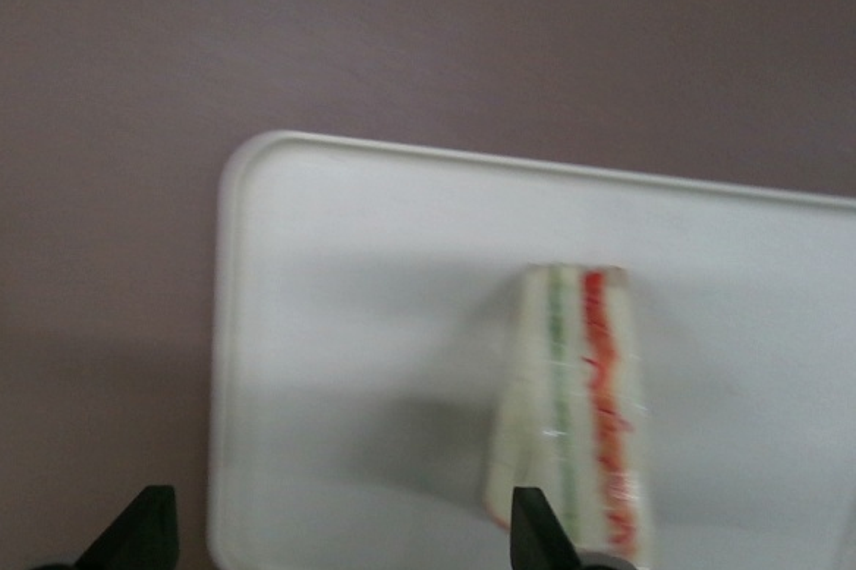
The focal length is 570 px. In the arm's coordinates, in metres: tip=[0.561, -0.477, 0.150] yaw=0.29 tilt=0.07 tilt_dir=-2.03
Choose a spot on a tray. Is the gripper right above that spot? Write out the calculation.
Tray: pixel (373, 258)
Where the gripper would land: (379, 348)
Offset right in the image ≈ -0.002 m
Offset up in the image ≈ 0.049 m
Image right, in the arm's axes = (cos(yaw), sin(yaw)) = (cos(0.29), sin(0.29)) = (0.958, 0.286)
Image up, in the arm's axes = (-sin(yaw), cos(yaw)) = (-0.286, 0.958)
Move = offset right × image right + offset up × image up = -0.002 × (0.958, 0.286) + 0.049 × (-0.286, 0.958) = (-0.016, 0.046) m
New position = tip + move = (0.561, -0.477) + (-0.016, 0.046) = (0.545, -0.431) m
Length of the move = √((-0.016)² + 0.046²) = 0.049 m
Lined up (within 0.02 m)? 0.049 ≥ 0.02, so no
